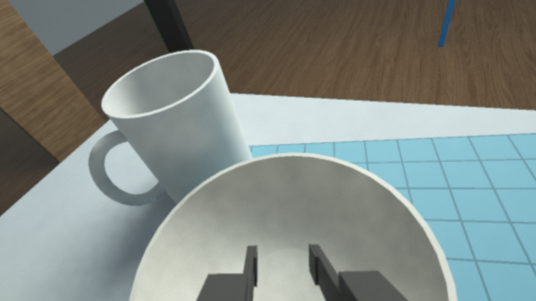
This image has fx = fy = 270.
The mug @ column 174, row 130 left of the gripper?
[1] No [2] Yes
[2] Yes
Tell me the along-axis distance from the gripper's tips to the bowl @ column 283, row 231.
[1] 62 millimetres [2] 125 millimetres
[1] 62 millimetres
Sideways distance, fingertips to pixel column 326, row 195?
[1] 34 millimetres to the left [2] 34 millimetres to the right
[2] 34 millimetres to the right
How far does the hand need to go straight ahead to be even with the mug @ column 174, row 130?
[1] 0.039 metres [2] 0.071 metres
[1] 0.039 metres
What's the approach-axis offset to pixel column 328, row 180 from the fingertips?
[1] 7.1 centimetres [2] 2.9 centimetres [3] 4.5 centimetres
[3] 4.5 centimetres
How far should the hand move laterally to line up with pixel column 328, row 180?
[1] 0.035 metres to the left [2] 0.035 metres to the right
[2] 0.035 metres to the right
